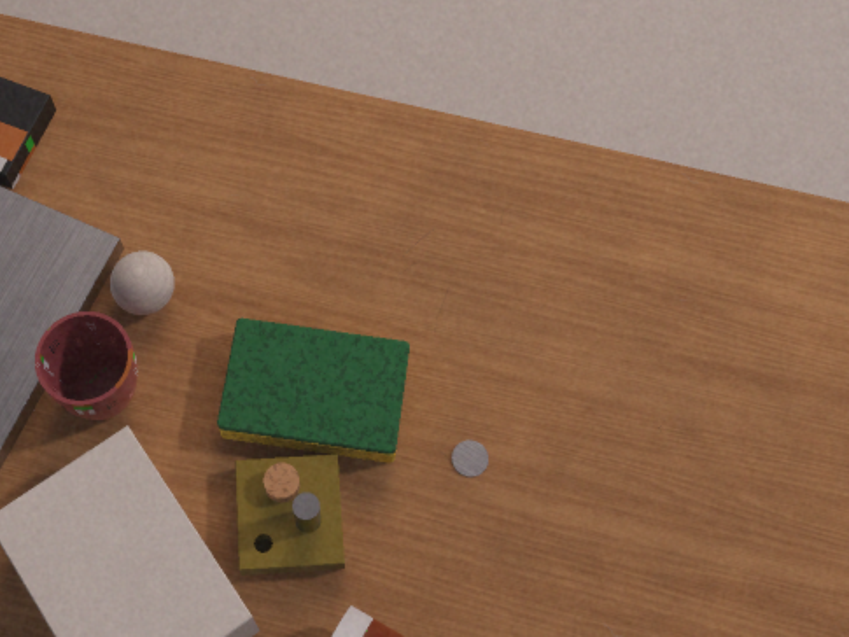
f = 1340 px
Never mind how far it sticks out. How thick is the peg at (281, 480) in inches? 1
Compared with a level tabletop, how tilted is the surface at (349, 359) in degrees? 0
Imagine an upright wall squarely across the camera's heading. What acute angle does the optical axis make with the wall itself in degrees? 19
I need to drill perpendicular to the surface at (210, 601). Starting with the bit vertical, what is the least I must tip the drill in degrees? 0
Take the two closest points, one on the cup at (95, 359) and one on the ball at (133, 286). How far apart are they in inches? 1
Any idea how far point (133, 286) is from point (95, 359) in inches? 2
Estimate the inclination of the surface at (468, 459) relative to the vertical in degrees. 90
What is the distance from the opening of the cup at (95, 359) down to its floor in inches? 3
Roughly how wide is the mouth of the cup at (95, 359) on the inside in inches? 2
